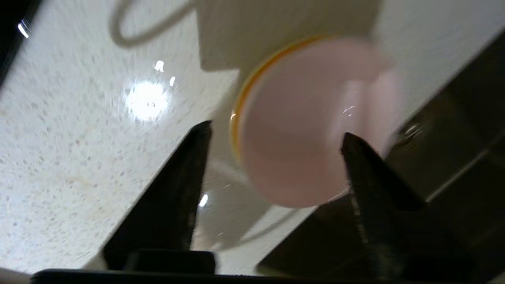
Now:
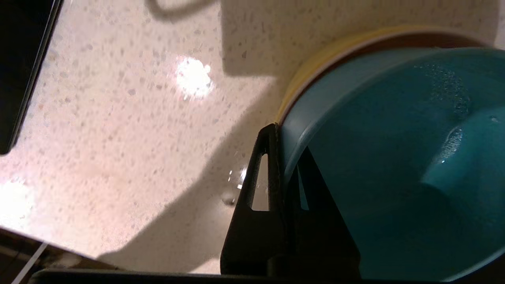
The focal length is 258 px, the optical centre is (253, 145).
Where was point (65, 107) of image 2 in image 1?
[30, 112]
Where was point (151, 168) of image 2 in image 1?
[118, 170]
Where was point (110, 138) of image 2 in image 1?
[77, 142]
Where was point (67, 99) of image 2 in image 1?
[33, 104]
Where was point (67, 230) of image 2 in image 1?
[21, 247]
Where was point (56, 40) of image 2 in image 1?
[26, 47]
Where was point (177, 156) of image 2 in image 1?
[144, 156]
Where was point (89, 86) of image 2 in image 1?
[58, 91]
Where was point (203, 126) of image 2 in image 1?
[168, 126]
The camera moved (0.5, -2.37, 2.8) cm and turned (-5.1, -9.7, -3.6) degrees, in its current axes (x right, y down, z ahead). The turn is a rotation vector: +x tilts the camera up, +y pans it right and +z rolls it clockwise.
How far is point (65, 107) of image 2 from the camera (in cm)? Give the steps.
In image 1: (30, 112)
Lens distortion: small
Corrected for the turn = (30, 112) rotated by (5.1, 9.7, 3.6) degrees = (97, 82)
Disparity in x = 97 - 65 = 32 px
Pixels from centre = 97 - 253 = -156 px
Depth = (focal length * move right - pixels from centre * move ahead) / disparity = (258 * 0.5 - (-156) * 2.8) / 32 = (129 - (-436.8)) / 32 = 565.8 / 32 = 17.7 cm
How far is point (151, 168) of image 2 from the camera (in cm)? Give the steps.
In image 1: (118, 170)
Lens distortion: small
Corrected for the turn = (118, 170) rotated by (5.1, 9.7, 3.6) degrees = (169, 139)
Disparity in y = 139 - 168 = -29 px
Pixels from centre = 139 - 145 = -6 px
Depth = (focal length * move down - pixels from centre * move ahead) / disparity = (258 * (-2.37) - (-6) * 2.8) / (-29) = (-611.46 - (-16.8)) / (-29) = -594.66 / (-29) = 20.5 cm
